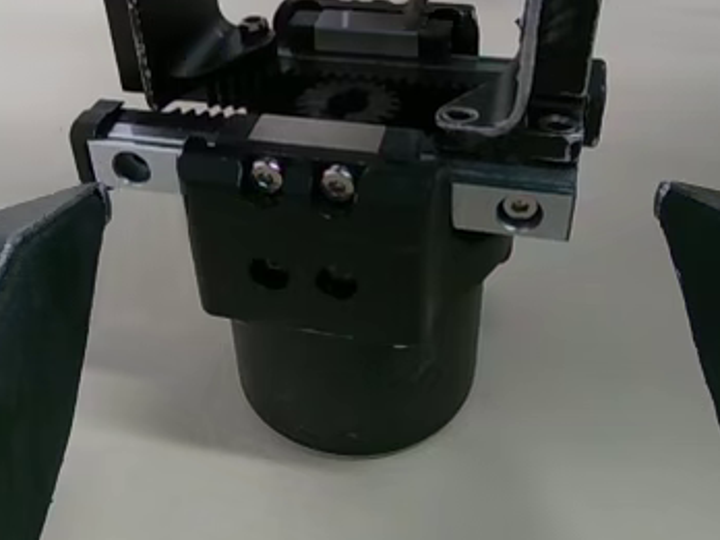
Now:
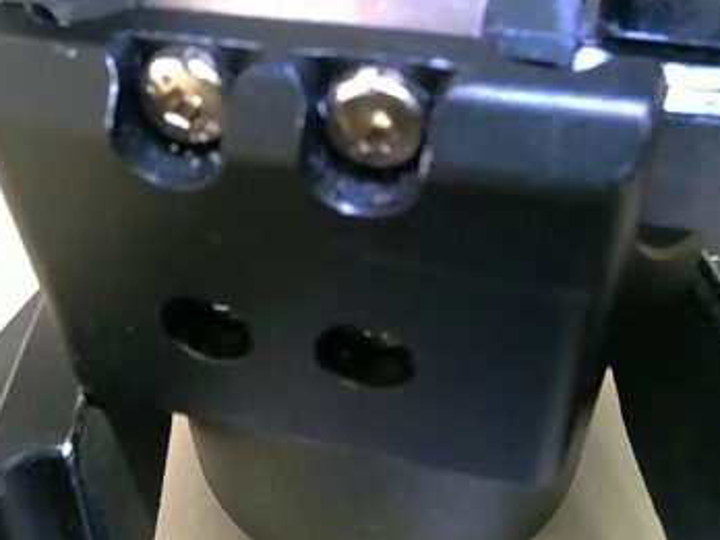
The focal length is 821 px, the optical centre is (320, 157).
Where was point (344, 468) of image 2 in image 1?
[327, 368]
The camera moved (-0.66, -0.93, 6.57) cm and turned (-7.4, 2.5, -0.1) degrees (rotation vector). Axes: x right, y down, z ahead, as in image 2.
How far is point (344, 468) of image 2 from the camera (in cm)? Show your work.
In image 1: (327, 368)
Lens distortion: small
Corrected for the turn = (327, 368) rotated by (7.4, -2.5, 0.1) degrees = (291, 258)
Parallax in y = 258 - 468 = -210 px
Pixels from centre = 258 - 157 = 101 px
Depth = (focal length · move down - pixels from centre · move ahead) / parallax = (821 · (-0.93) - 101 · 6.57) / (-210) = (-763.53 - 663.57) / (-210) = -1427.1 / (-210) = 6.8 cm
